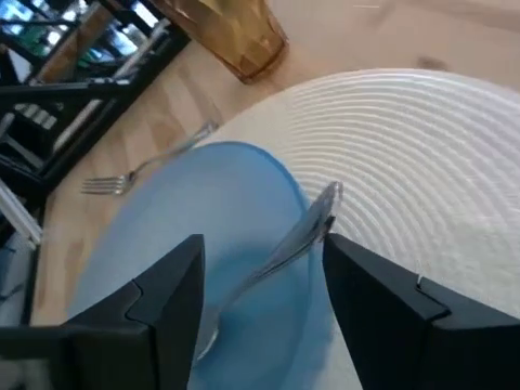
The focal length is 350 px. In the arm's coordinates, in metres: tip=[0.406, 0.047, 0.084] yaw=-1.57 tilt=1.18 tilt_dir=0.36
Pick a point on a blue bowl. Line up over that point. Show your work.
Blue bowl: at (222, 194)
Where the gripper would land: (393, 328)
Offset right in the picture: about -0.068 m
Offset up in the picture: about 0.088 m
Picture right, in the arm's axes = (cos(yaw), sin(yaw)) = (cos(-1.57), sin(-1.57)) = (0.001, -1.000)
Picture up, in the arm's axes = (-sin(yaw), cos(yaw)) = (1.000, 0.001)
Move = offset right * picture right + offset up * picture up = -0.068 * (0.001, -1.000) + 0.088 * (1.000, 0.001) = (0.088, 0.068) m
Target = tip + move = (0.406, 0.047) + (0.088, 0.068) = (0.494, 0.115) m
Length of the move = sqrt(0.088^2 + 0.068^2) = 0.111 m
Lined up before the move (within 0.02 m)? 0.111 >= 0.02, so no
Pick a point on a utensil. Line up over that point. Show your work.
Utensil: at (96, 185)
Where the gripper would land: (393, 328)
Offset right in the picture: about -0.322 m
Offset up in the picture: about 0.250 m
Picture right, in the arm's axes = (cos(yaw), sin(yaw)) = (cos(-1.57), sin(-1.57)) = (0.001, -1.000)
Picture up, in the arm's axes = (-sin(yaw), cos(yaw)) = (1.000, 0.001)
Move = offset right * picture right + offset up * picture up = -0.322 * (0.001, -1.000) + 0.250 * (1.000, 0.001) = (0.250, 0.322) m
Target = tip + move = (0.406, 0.047) + (0.250, 0.322) = (0.656, 0.369) m
Length of the move = sqrt(0.250^2 + 0.322^2) = 0.408 m
Lined up before the move (within 0.02 m)? 0.408 >= 0.02, so no
